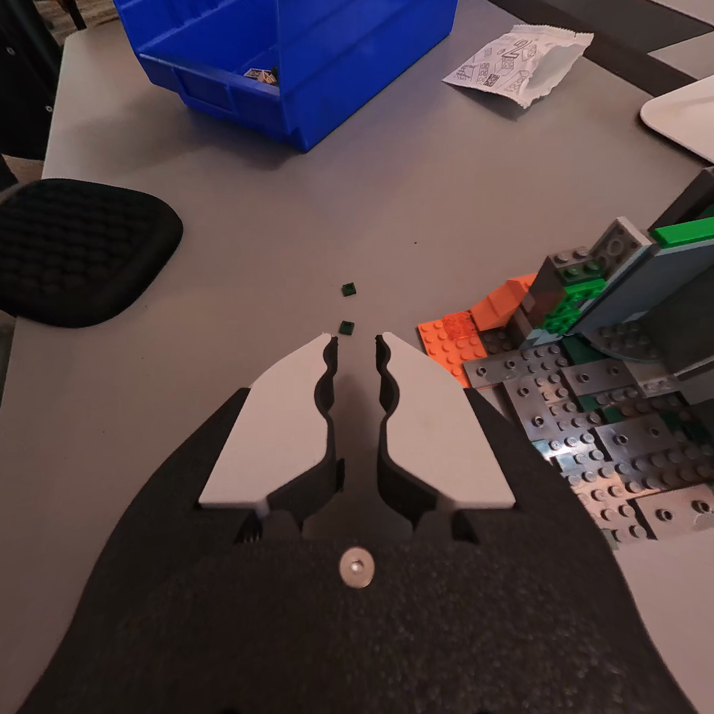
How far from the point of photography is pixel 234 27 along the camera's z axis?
33.8 centimetres

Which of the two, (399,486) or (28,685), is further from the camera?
(28,685)

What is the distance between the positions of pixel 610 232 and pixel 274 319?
178 mm

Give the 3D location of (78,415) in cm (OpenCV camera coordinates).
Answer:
(-17.0, 3.6, 18.3)

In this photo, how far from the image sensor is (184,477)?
0.222 ft

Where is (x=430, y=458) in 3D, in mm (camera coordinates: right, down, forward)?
(18, 25, 72)

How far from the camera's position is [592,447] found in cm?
14.6

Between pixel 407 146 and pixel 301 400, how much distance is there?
0.277 metres

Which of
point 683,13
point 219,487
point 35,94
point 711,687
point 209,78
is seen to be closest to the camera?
point 219,487

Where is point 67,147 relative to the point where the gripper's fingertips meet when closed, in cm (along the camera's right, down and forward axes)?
(-31.3, -21.8, 18.0)

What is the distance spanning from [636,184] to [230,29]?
17.27 inches

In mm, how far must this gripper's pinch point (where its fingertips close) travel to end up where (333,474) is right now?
77

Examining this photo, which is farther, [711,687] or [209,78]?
[209,78]

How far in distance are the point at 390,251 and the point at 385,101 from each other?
0.204m

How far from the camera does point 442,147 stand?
26.4 centimetres

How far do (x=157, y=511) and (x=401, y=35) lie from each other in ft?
1.381

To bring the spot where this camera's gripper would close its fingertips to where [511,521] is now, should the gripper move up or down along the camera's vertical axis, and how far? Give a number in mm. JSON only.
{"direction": "down", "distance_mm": 41}

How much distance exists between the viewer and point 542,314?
0.140 meters

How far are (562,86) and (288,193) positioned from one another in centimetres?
28.2

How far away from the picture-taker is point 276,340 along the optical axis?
0.194 metres

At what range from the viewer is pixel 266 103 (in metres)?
0.239

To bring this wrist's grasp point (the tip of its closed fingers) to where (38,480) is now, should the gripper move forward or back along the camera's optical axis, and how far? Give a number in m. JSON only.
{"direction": "forward", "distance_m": 0.024}

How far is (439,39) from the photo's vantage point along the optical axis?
341 millimetres

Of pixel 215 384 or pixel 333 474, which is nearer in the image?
pixel 333 474

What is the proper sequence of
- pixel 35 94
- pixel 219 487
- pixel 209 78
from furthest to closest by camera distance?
pixel 35 94 > pixel 209 78 > pixel 219 487

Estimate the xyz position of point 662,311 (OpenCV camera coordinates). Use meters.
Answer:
(0.153, -0.023, 0.150)

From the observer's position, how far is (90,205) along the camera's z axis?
24.4 centimetres
